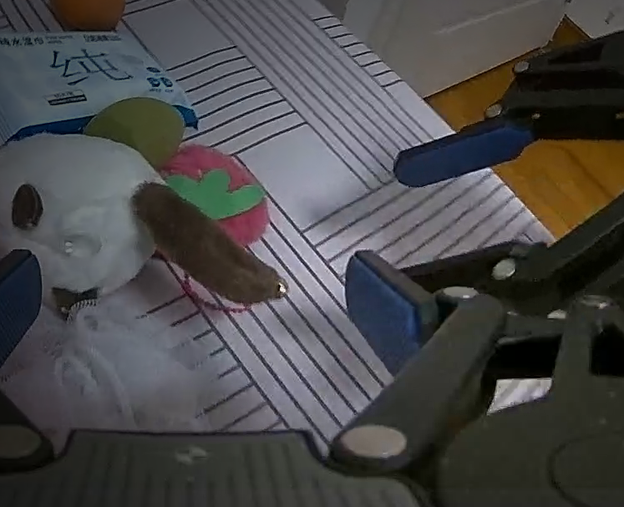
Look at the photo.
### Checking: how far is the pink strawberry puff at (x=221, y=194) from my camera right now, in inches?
approximately 11.3 inches

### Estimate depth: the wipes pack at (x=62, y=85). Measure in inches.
approximately 11.0 inches

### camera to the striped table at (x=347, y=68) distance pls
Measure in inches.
approximately 16.5 inches

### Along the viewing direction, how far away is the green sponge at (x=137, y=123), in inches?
approximately 11.1 inches

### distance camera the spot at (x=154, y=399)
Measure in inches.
approximately 8.6 inches

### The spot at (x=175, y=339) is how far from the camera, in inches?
approximately 11.1 inches

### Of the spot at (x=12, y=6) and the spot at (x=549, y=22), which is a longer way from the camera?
the spot at (x=549, y=22)

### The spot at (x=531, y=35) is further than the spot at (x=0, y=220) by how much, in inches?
approximately 52.7 inches

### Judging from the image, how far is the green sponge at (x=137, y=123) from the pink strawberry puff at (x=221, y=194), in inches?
approximately 2.1 inches

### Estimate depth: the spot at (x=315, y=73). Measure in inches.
approximately 15.9 inches

